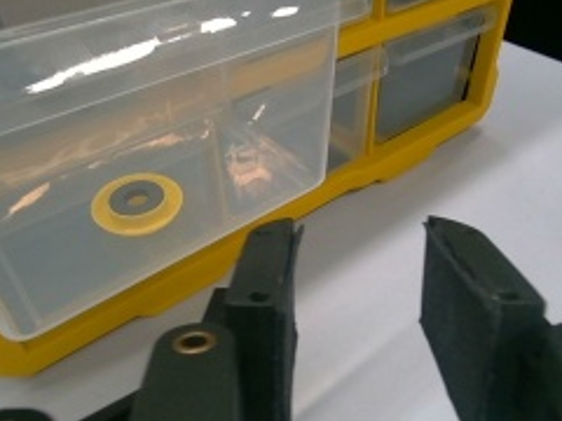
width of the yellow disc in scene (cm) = 2.5
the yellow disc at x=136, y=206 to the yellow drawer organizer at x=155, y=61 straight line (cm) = 4.5
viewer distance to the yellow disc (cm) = 14.0
